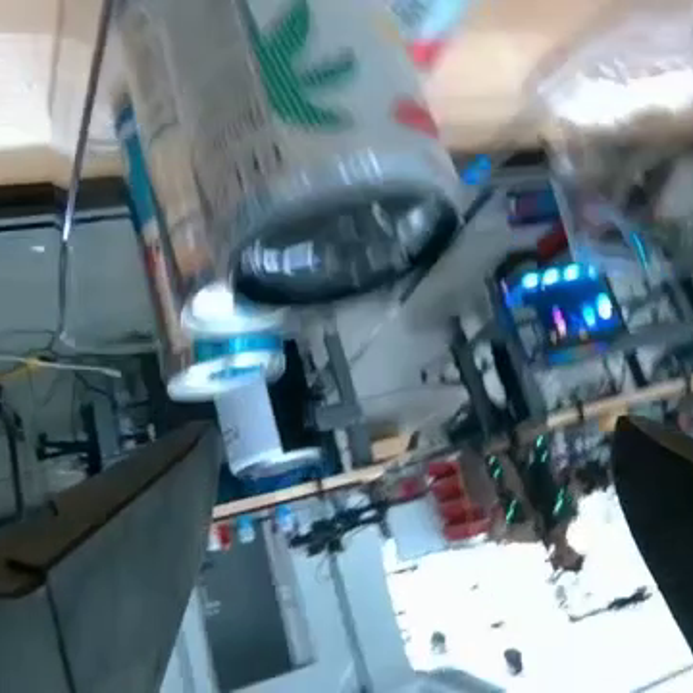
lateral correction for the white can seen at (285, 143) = left
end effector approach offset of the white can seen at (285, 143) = 92 mm
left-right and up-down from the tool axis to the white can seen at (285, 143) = 28 mm to the left, 47 mm up
